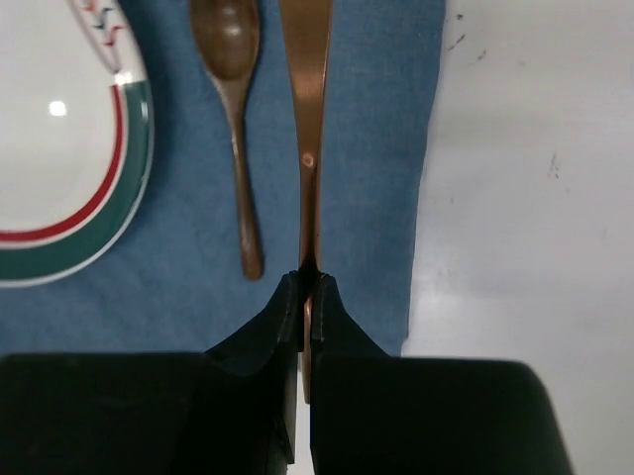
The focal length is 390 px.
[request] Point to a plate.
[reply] (59,148)
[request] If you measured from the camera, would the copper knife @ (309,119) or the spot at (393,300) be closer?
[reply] The copper knife @ (309,119).
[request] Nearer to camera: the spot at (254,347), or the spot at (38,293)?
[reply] The spot at (254,347).
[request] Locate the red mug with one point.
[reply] I can't answer that: there isn't a red mug in the photo.
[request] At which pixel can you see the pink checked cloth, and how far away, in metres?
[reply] I can't spot any pink checked cloth.
